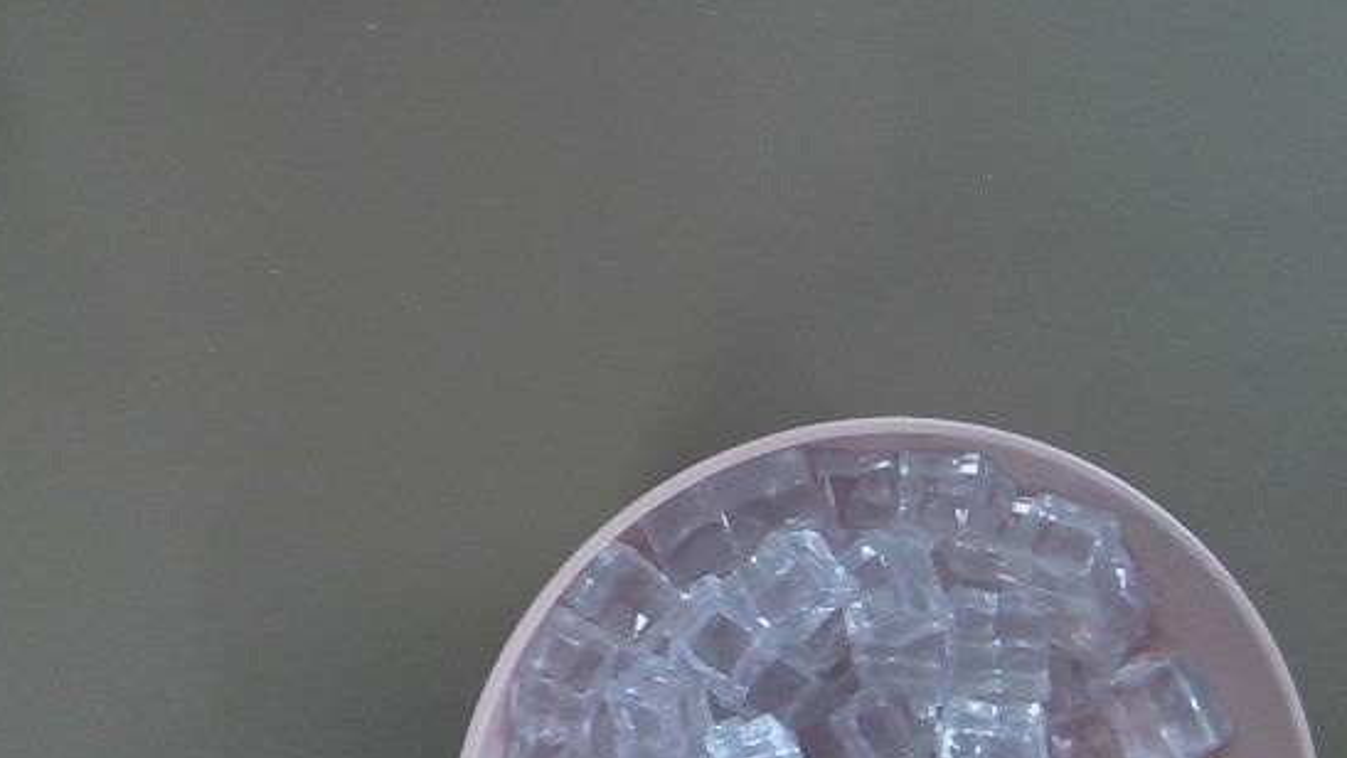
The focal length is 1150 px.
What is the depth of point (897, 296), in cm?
35.4
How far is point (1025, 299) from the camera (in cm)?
35.5
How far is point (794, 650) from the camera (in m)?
0.299
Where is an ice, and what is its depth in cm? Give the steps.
Location: (1163, 707)
Edge pixels: (1117, 734), (1209, 688)
Apparent size = sqrt((1209 - 1117)**2 + (734 - 688)**2) = 103 px
True size ~ 2.5 cm
Distance = focal length * true size / apparent size = 1150 * 2.5 / 103 = 27.9 cm
